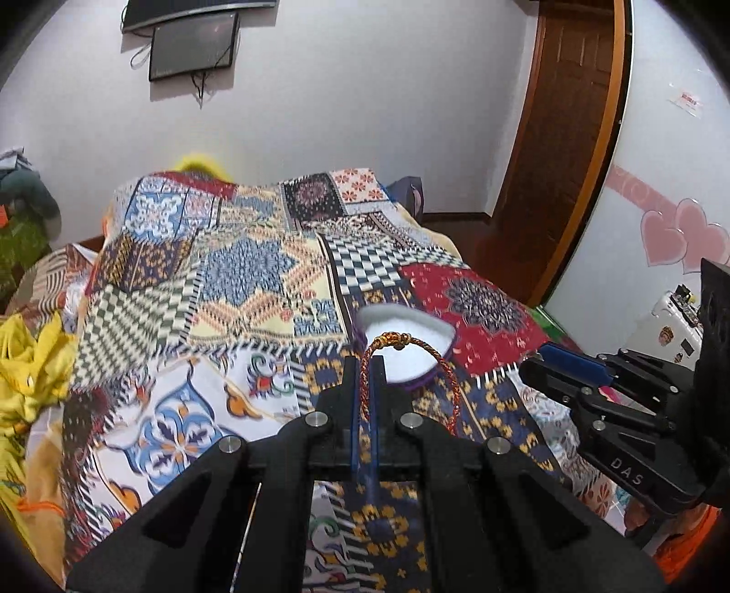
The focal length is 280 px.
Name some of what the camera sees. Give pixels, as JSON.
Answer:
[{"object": "red-gold bracelet", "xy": [411, 366]}]

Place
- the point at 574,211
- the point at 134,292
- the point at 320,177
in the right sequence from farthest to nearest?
the point at 574,211 > the point at 320,177 > the point at 134,292

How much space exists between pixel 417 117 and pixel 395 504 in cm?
171.7

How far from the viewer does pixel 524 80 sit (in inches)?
52.75

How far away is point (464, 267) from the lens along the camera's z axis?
1.474 feet

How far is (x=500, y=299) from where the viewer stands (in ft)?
1.175

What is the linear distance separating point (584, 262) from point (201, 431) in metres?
1.302

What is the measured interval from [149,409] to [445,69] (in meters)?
1.869

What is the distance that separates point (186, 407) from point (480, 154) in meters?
2.128

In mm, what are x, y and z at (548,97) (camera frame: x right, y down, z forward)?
(1239, -1337, 1241)

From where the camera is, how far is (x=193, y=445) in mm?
143

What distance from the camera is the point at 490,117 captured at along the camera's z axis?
1.532 meters

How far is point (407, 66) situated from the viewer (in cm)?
113.8

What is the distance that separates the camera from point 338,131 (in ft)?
4.206

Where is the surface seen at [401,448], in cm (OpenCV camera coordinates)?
(1.0, 4.3, 7.0)

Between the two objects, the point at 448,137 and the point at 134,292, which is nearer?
the point at 134,292

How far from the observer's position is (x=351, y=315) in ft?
1.020

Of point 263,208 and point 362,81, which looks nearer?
point 263,208
